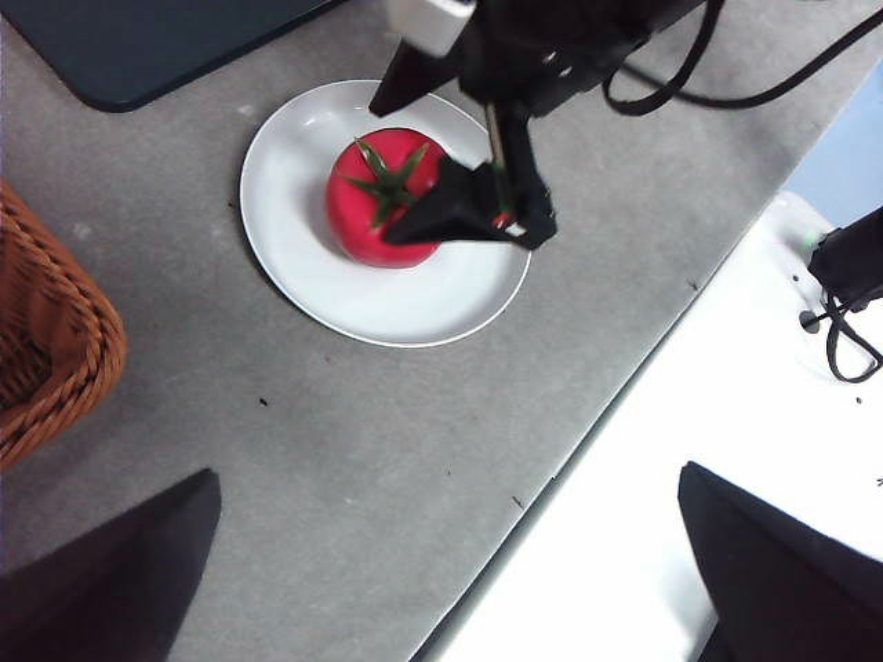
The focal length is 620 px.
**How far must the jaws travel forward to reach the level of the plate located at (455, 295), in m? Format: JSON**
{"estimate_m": 0.282}

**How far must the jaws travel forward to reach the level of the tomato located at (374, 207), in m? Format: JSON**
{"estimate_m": 0.246}

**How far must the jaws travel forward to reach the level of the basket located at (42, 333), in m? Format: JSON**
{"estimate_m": 0.179}

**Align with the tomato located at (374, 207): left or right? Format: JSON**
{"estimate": "left"}

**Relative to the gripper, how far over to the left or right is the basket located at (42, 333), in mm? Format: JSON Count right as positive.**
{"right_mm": -198}

